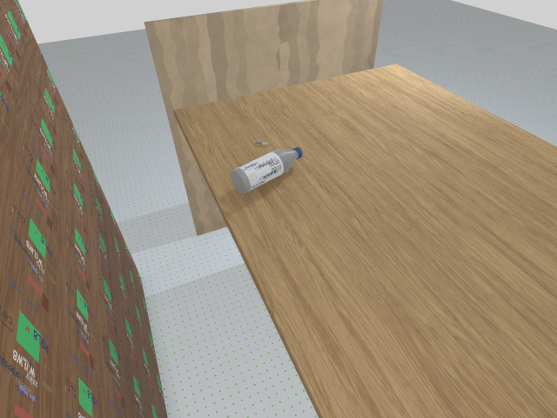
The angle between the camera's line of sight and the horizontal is 42°.
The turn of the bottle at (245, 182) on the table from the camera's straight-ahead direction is 52°.
